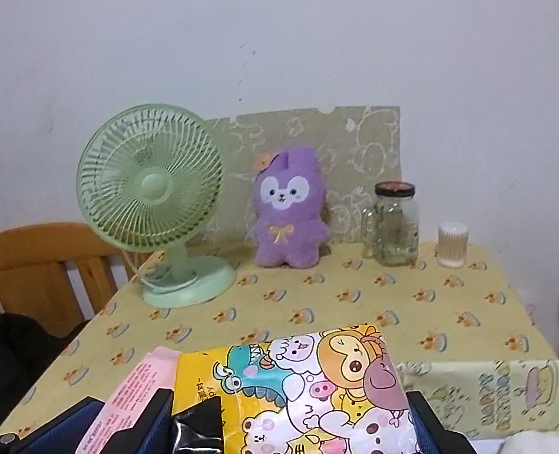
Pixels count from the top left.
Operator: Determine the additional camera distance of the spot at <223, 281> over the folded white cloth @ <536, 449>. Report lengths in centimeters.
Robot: ~42.8 centimetres
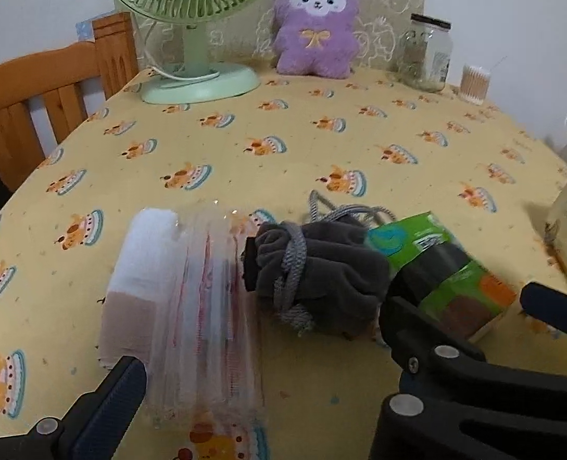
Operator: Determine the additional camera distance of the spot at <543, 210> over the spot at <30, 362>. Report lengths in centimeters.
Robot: ~12.1 centimetres
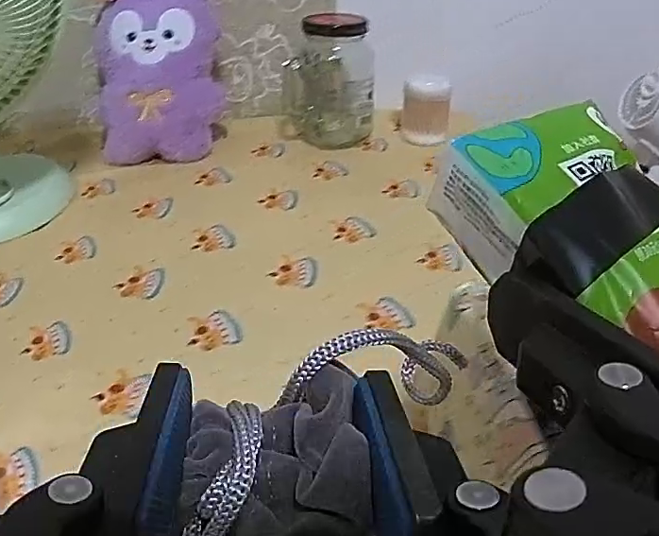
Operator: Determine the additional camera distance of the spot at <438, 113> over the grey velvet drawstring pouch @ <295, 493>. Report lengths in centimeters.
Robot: ~53.8 centimetres
